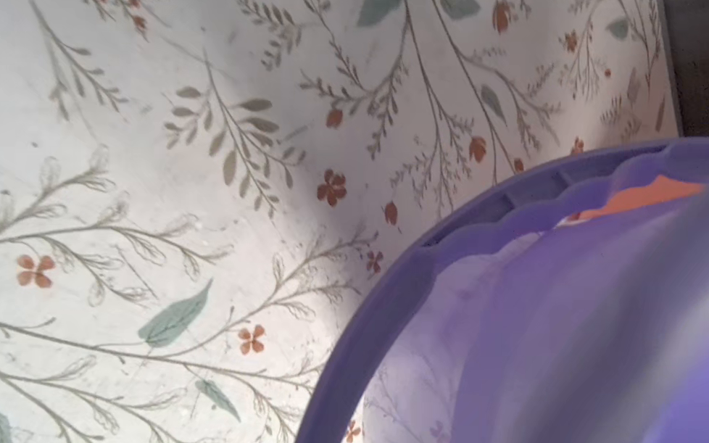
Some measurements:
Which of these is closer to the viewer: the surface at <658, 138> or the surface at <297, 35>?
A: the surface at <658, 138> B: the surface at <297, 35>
B

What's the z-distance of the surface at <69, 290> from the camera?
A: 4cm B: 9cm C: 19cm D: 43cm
C

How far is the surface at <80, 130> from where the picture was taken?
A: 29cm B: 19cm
B

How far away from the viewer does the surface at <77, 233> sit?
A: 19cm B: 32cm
A

